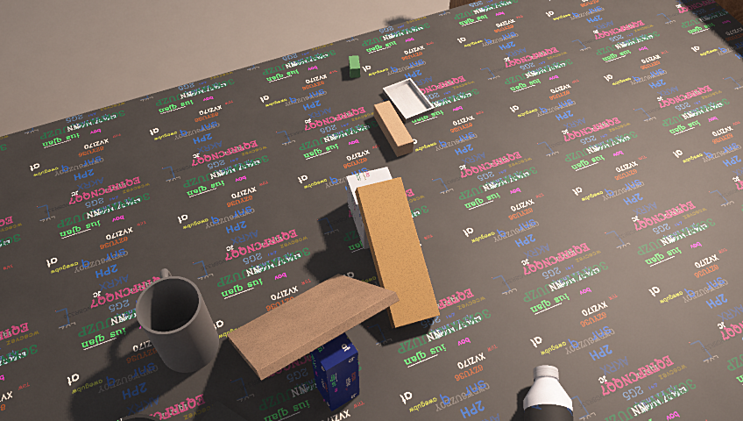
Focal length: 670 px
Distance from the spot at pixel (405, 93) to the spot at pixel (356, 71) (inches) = 4
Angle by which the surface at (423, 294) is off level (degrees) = 25
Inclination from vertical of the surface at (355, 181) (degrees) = 90
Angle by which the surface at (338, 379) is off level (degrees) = 90
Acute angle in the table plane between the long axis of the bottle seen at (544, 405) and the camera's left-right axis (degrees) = 85
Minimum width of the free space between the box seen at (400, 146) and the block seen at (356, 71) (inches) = 4
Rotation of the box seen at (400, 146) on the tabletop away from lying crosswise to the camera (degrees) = 67
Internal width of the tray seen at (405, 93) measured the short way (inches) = 2
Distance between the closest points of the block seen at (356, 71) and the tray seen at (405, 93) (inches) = 2
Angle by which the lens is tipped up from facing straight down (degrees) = 36
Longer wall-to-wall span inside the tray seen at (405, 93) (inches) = 3
